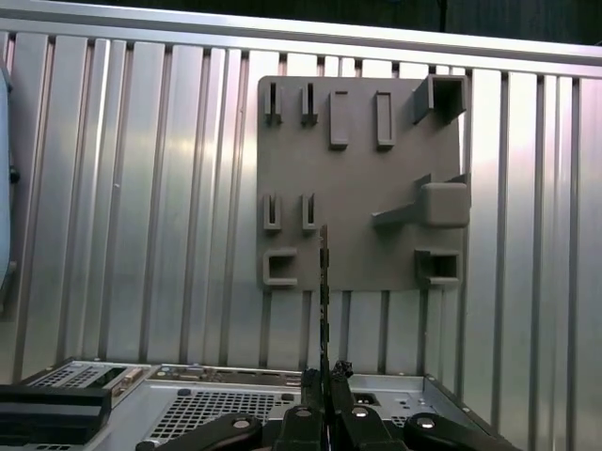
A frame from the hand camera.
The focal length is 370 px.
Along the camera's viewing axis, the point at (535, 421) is 0.375 meters out.
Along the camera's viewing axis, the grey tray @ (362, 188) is 0.375 meters out.
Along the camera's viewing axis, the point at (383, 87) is 0.380 meters out.
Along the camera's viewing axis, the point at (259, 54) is 0.384 meters out.
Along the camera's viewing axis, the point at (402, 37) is 0.391 meters out.
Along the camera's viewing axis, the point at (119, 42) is 0.378 meters out.
